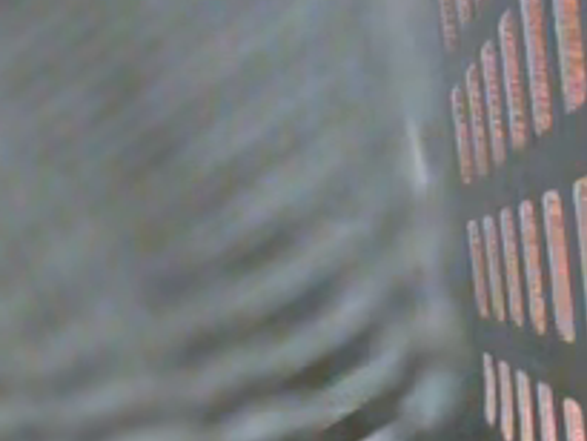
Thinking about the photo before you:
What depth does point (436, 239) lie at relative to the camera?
278 mm

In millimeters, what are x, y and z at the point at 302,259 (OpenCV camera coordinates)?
(2, 12, 285)

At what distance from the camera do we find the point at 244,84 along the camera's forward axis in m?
0.289

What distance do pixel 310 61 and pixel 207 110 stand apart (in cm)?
3.4

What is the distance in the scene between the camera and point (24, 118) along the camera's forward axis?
298mm

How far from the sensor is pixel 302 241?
0.285m

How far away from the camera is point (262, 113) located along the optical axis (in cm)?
28.8

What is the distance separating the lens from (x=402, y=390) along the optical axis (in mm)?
279

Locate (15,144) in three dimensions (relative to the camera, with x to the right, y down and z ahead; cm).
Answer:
(-9.0, -2.5, 29.8)

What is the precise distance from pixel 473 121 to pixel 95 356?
138 millimetres

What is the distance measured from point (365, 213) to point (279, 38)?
0.191 feet

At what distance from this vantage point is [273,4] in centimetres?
28.8

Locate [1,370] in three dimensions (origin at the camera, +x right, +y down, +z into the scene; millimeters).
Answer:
(-97, 49, 296)

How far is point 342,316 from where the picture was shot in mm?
282

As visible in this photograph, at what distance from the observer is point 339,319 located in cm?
28.2
